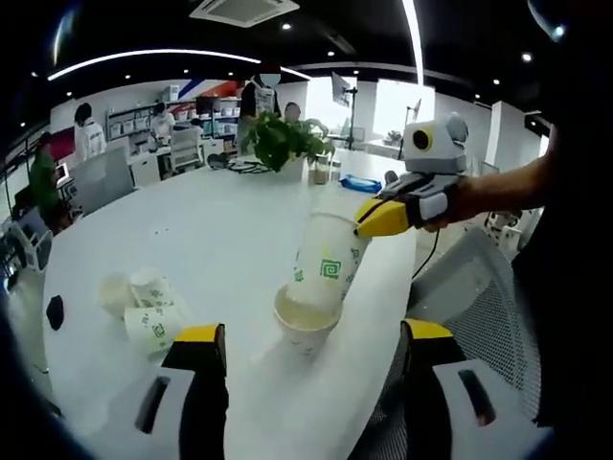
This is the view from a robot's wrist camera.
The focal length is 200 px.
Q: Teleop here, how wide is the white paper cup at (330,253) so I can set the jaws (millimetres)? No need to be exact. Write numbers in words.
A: fifty-eight millimetres
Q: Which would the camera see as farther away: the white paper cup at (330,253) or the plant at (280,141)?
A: the plant
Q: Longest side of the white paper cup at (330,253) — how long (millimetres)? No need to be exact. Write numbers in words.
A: eighty-six millimetres
